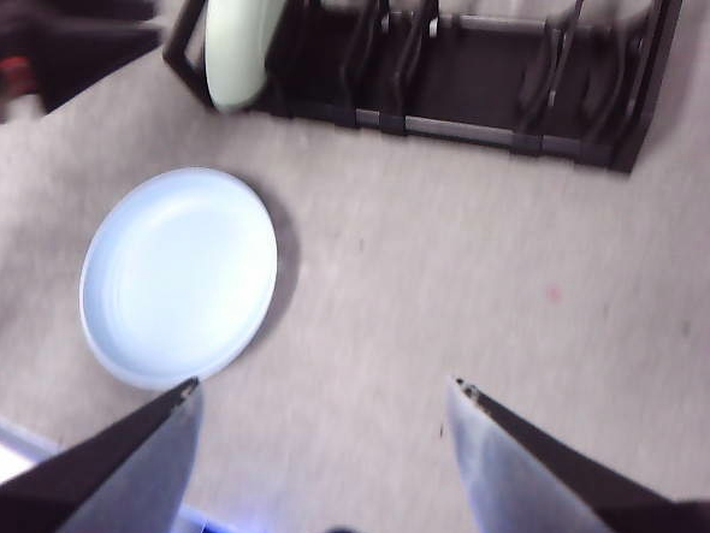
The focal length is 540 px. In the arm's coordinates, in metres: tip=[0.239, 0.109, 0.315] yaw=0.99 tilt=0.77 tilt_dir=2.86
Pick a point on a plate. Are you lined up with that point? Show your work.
Plate: at (178, 273)
Spot straight below the gripper: (441, 456)
Error right in the picture ≈ -0.235 m
Error up in the picture ≈ 0.165 m
Picture right, in the arm's axes = (cos(yaw), sin(yaw)) = (cos(0.99), sin(0.99)) = (0.549, 0.836)
Picture up, in the arm's axes = (-sin(yaw), cos(yaw)) = (-0.836, 0.549)
Move = error right × picture right + error up × picture up = -0.235 × (0.549, 0.836) + 0.165 × (-0.836, 0.549) = (-0.267, -0.106) m
New position = tip + move = (0.239, 0.109) + (-0.267, -0.106) = (-0.028, 0.003) m
Distance to move = √((-0.267)² + (-0.106)²) = 0.287 m
Lined up (within 0.02 m)? 0.287 ≥ 0.02, so no
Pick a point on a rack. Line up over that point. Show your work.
Rack: at (558, 87)
Spot straight below the gripper: (441, 456)
Error right in the picture ≈ 0.114 m
Error up in the picture ≈ 0.288 m
Picture right, in the arm's axes = (cos(yaw), sin(yaw)) = (cos(0.99), sin(0.99)) = (0.549, 0.836)
Picture up, in the arm's axes = (-sin(yaw), cos(yaw)) = (-0.836, 0.549)
Move = error right × picture right + error up × picture up = 0.114 × (0.549, 0.836) + 0.288 × (-0.836, 0.549) = (-0.178, 0.253) m
New position = tip + move = (0.239, 0.109) + (-0.178, 0.253) = (0.061, 0.362) m
Distance to move = √((-0.178)² + 0.253²) = 0.309 m
Already lined up (within 0.02 m)? 0.309 ≥ 0.02, so no
